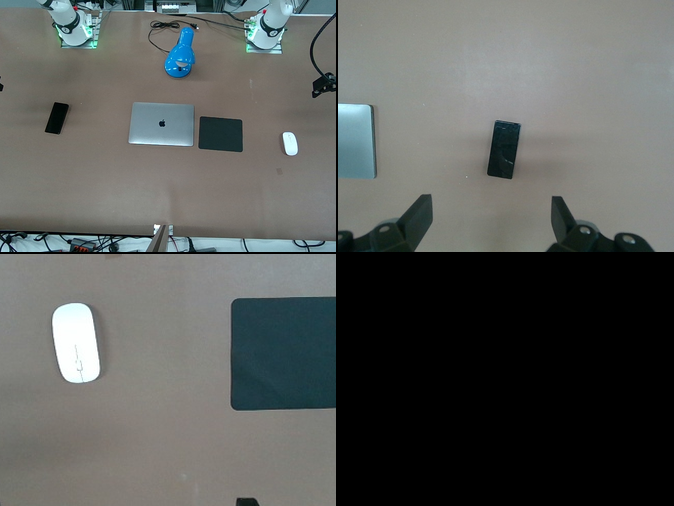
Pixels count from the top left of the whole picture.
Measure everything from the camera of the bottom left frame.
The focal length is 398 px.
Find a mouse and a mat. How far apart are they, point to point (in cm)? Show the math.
Mouse: at (77, 342), depth ≈ 56.1 cm
Mat: at (303, 353), depth ≈ 57.2 cm
Gap across the image ≈ 32.5 cm
Depth gap = 57.2 - 56.1 = 1.1 cm
Straight-line distance = √(gap across the image² + depth gap²) = √(32.5² + 1.1²) = 32.5 cm
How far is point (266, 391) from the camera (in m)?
0.579
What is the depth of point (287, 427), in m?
0.587
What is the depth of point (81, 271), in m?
0.557
